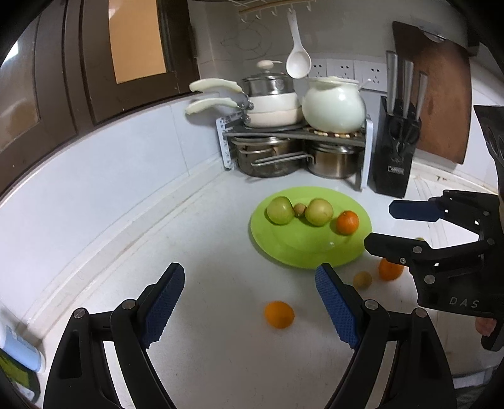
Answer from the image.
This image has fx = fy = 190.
Operator: Regardless of apparent size in the photo, which is smaller, the green fruit at 280,212 or the orange at 279,314?
Robot: The orange.
Operator: Which horizontal direction does the black knife block at 392,156 take toward the green fruit at 280,212 in this image, right or left?
Robot: Left.
Operator: compared to the orange at 279,314, is the white pot at 333,105 closer to or farther from the camera?
Robot: Farther.
Operator: Would a person carrying the orange at 279,314 over to the black knife block at 392,156 have to move it toward the right or the left side of the photo?
Robot: Right.
Operator: How must the green plate at 301,244 translate in the camera frame (left/right, up/down, forward/back) to arrive where the black knife block at 392,156 is?
Robot: Right by 9 inches, up by 7 inches and forward by 1 inch.
Operator: To be at the orange at 279,314, must the green fruit at 280,212 go farther from the camera or closer to it?
Robot: Closer.
Operator: Starting from the orange at 279,314, which way in the image do you go to reach the black knife block at 392,156: up or down?
Robot: Up.
Operator: Which vertical direction in the frame gets the white pot at 333,105 over to the green plate at 301,244?
Robot: Down.
